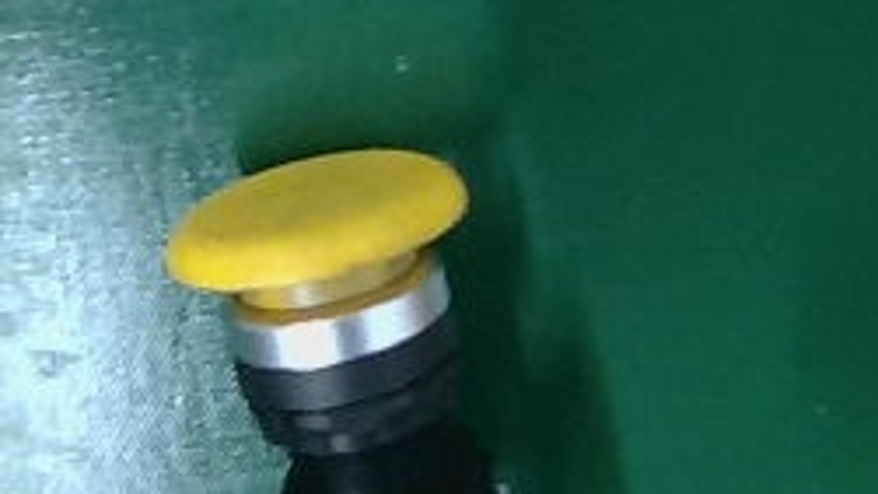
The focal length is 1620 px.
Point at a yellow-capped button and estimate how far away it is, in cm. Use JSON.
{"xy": [316, 232], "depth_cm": 20.1}
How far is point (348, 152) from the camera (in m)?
0.222
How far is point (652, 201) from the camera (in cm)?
22.2
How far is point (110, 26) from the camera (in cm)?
22.0
